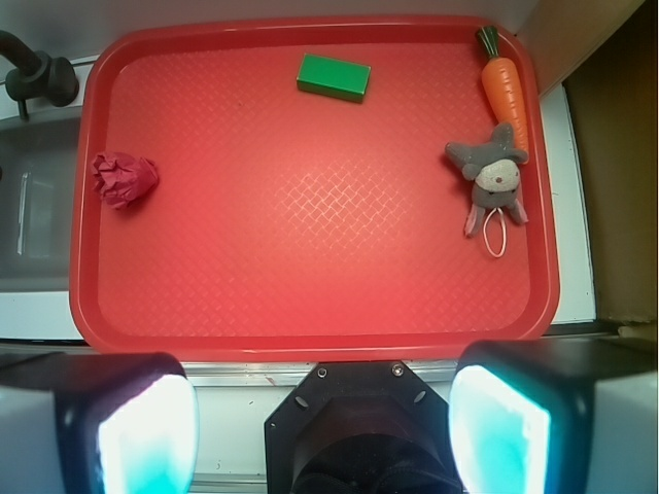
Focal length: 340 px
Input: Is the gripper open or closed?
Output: It is open.
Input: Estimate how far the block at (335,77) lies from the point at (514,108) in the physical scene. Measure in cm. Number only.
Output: 15.9
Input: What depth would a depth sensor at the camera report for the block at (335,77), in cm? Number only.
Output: 30.1
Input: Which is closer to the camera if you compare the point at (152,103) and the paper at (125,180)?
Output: paper at (125,180)
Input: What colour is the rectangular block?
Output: The rectangular block is green.
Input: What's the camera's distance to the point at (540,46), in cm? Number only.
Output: 28.3
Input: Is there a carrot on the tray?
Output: Yes, there is.
